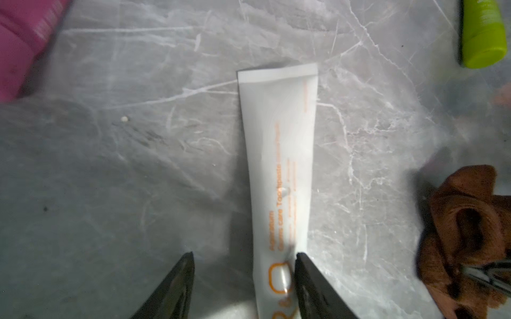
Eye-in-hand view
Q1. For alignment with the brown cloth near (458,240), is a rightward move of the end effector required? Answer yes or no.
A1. yes

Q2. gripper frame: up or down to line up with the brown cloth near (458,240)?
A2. down

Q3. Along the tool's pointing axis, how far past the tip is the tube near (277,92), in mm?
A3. 63 mm

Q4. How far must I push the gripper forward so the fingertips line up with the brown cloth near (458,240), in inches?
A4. 1.5 in

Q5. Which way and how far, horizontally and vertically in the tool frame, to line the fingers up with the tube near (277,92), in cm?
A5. 1.9 cm to the right, then 7.2 cm up

